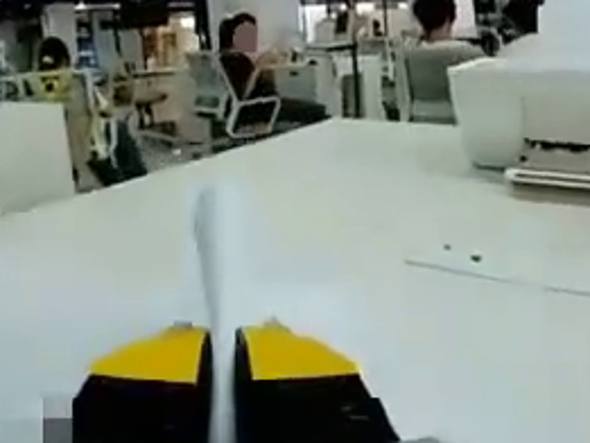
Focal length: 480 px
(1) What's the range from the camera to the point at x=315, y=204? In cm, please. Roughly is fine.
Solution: Approximately 56 cm.
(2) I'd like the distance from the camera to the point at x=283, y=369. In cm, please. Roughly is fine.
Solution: Approximately 10 cm.
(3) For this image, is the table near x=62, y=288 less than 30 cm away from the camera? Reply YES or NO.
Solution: NO.
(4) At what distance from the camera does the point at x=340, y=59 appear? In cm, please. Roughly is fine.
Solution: Approximately 357 cm.
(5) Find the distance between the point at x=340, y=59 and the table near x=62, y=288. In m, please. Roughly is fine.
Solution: Approximately 3.51 m.
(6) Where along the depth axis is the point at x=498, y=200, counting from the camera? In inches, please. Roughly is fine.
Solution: Approximately 21 in.
